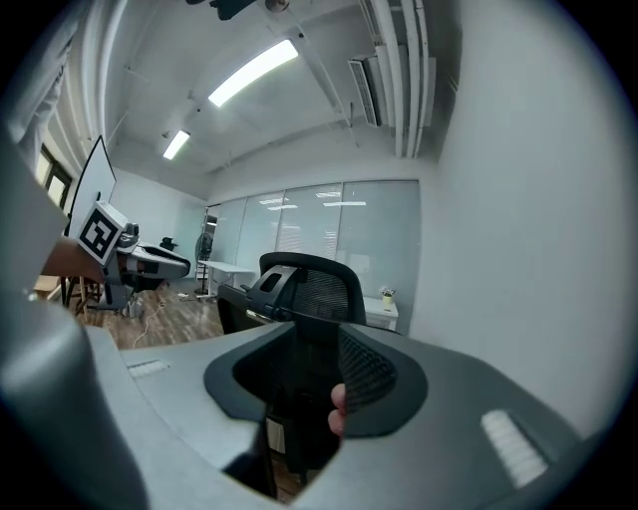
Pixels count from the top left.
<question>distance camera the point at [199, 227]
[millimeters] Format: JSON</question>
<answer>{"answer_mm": 3889}</answer>
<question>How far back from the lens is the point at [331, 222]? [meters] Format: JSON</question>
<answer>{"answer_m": 2.152}</answer>
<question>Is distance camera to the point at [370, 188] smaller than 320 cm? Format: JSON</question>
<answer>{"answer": true}</answer>
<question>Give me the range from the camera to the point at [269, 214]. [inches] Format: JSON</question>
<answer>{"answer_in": 106.5}</answer>
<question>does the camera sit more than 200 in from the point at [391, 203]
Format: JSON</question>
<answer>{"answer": false}</answer>
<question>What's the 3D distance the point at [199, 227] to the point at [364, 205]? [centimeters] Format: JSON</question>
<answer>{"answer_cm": 462.4}</answer>
